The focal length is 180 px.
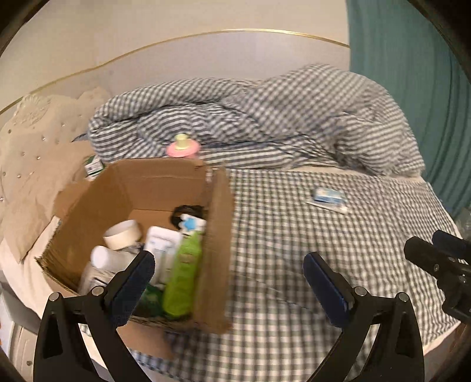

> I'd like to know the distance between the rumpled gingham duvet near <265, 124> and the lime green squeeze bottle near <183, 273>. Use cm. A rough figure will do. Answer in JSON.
{"estimate_cm": 41}
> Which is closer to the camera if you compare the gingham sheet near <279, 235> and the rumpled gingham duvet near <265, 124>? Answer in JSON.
{"estimate": "gingham sheet"}
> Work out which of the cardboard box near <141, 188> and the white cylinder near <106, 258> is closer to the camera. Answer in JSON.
{"estimate": "white cylinder"}
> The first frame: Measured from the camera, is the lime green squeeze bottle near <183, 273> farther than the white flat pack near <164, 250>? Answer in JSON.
{"estimate": false}
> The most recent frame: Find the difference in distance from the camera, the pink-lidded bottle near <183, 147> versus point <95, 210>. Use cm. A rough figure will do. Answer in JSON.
{"estimate_cm": 12}
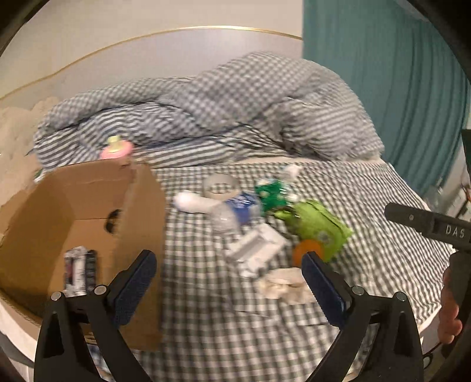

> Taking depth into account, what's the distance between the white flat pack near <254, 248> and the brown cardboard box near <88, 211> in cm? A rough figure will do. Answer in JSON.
{"estimate_cm": 37}
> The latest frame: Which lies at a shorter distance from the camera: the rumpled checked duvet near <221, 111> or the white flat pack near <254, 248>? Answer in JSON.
{"estimate": "white flat pack"}
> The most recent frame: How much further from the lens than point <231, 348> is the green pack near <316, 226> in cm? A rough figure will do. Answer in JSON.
{"estimate_cm": 13}
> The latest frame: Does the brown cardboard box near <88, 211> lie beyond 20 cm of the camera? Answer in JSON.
{"estimate": true}
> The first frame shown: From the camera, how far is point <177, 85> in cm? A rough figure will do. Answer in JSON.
{"estimate_cm": 47}
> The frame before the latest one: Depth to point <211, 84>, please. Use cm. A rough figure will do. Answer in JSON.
{"estimate_cm": 53}
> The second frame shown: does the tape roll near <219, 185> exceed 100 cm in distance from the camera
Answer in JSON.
{"estimate": false}
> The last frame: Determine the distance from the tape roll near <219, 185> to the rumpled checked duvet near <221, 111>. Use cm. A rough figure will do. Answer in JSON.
{"estimate_cm": 19}
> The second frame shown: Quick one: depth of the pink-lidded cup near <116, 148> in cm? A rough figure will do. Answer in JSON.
{"estimate_cm": 34}
